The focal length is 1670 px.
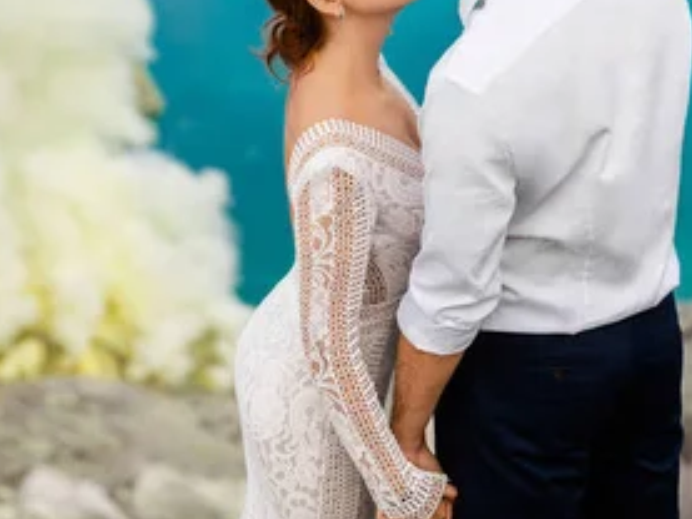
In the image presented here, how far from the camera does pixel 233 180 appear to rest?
4720 millimetres

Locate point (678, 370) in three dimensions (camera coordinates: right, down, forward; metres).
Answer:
(0.46, 0.15, 2.30)

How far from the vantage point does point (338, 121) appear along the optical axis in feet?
7.39

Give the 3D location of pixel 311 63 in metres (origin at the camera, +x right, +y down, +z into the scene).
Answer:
(-0.05, -0.28, 2.34)

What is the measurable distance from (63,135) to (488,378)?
266 cm

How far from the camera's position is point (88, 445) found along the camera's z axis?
453 centimetres

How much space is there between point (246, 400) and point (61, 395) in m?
2.18

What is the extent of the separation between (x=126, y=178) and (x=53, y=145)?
0.22 m

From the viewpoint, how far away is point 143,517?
4450mm

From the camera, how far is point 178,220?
4.71m

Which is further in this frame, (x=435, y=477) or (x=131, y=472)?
(x=131, y=472)

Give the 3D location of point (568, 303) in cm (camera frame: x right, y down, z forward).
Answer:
(28, 6, 213)

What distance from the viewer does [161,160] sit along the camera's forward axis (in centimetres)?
470

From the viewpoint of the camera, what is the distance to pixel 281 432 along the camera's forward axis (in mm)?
2501

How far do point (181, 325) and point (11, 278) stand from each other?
49 cm

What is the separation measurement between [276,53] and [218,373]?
2421 mm

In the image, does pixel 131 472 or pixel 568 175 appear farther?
pixel 131 472

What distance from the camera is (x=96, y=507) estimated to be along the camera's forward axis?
14.6 ft

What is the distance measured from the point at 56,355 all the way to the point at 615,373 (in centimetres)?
272

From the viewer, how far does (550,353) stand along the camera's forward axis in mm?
2147

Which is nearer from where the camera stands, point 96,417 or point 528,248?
point 528,248
